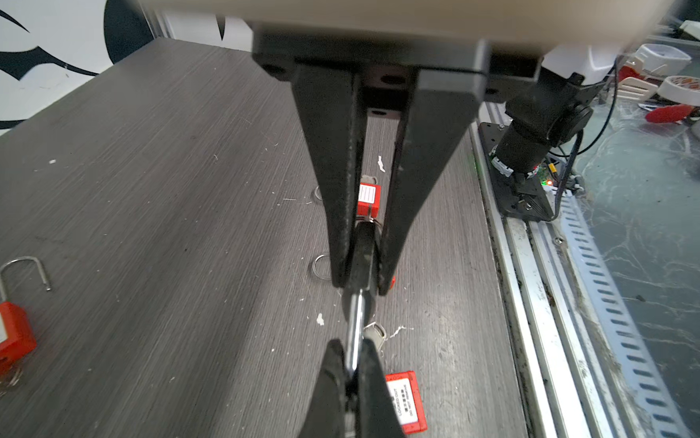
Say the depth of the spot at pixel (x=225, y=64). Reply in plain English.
The spot at pixel (x=225, y=64) sits about 21.8 in away.
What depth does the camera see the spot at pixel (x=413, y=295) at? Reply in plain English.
The camera is 11.6 in from the spot at pixel (x=413, y=295).
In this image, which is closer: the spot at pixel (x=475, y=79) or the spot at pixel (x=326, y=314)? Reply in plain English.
Going with the spot at pixel (x=475, y=79).
